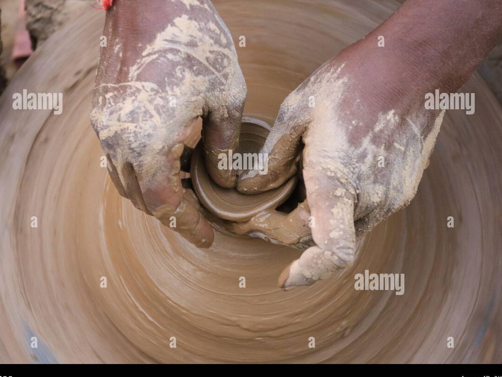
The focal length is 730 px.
(1) In the real world, how wide is the small clay pot being formed located at (x=231, y=197)?
Solution: 6.6 centimetres
